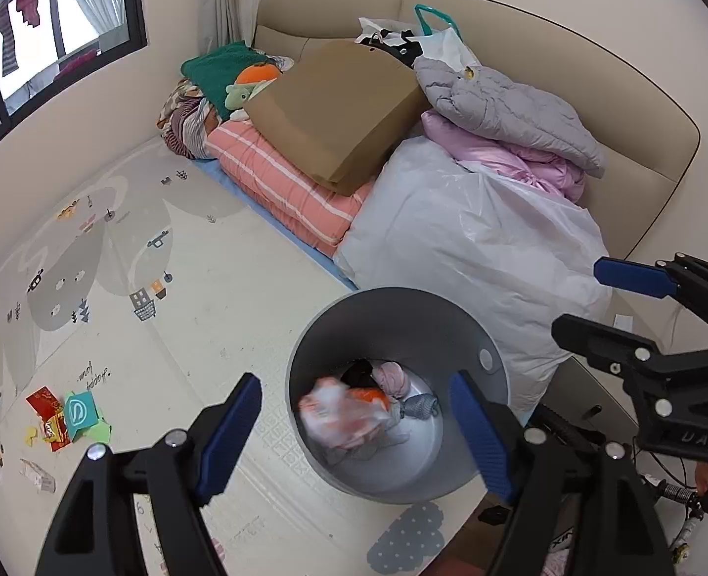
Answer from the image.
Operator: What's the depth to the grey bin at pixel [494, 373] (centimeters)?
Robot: around 29.3 centimeters
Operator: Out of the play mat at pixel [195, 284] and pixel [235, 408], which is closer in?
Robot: pixel [235, 408]
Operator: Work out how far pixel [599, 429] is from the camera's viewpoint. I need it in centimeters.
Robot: around 61.6 centimeters
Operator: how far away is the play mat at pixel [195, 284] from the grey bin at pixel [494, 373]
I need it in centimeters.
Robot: around 63.2 centimeters
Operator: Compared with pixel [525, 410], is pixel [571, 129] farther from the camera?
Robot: no
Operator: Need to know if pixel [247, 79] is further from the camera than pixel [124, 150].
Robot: no
